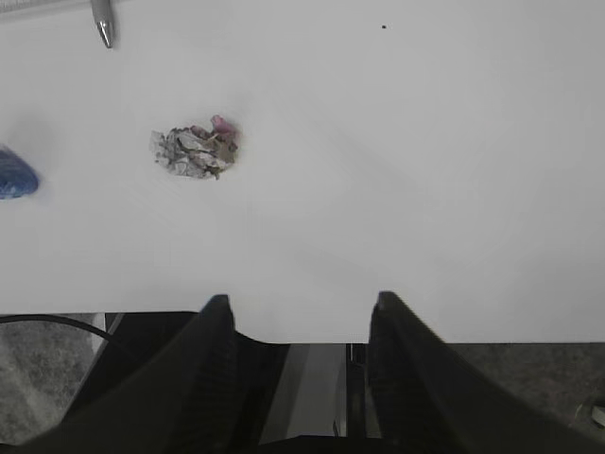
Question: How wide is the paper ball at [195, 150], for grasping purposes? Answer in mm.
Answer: Approximately 35 millimeters

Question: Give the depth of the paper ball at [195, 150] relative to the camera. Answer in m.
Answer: Approximately 0.299 meters

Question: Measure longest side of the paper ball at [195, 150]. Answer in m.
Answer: Approximately 0.053 meters

